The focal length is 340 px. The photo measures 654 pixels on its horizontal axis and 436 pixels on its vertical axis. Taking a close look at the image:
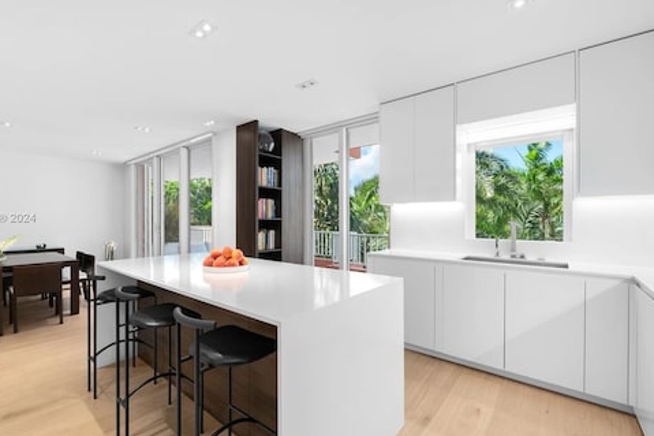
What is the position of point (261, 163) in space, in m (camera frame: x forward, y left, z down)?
(4.42, 0.90, -0.73)

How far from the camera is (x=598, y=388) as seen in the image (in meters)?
2.35

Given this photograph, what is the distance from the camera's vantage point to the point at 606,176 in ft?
8.23

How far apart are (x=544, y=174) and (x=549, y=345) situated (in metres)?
1.48

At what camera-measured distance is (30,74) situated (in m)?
2.61

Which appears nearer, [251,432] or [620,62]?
[251,432]

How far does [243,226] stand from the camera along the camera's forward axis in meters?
4.23

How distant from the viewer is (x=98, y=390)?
7.58 ft

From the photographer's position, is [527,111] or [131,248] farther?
[131,248]

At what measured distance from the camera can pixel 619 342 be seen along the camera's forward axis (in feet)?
7.45

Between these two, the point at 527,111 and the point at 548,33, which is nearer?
the point at 548,33

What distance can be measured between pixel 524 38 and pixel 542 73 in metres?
0.44

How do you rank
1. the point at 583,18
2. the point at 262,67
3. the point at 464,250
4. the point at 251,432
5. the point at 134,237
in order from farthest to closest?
the point at 134,237, the point at 464,250, the point at 262,67, the point at 583,18, the point at 251,432

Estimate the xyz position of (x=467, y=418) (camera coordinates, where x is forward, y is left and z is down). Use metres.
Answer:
(2.18, -0.86, 1.25)

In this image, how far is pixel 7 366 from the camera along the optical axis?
2.64 meters

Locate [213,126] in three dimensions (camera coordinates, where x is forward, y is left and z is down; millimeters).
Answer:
(4426, 1561, -1243)

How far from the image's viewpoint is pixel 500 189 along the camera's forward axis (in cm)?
335

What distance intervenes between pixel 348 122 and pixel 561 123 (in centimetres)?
214

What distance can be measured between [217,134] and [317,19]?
10.3ft

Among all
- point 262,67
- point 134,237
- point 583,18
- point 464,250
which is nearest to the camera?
point 583,18

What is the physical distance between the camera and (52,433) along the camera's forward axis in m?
1.81

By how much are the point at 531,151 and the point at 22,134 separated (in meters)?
6.41

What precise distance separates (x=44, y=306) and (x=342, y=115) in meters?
4.97
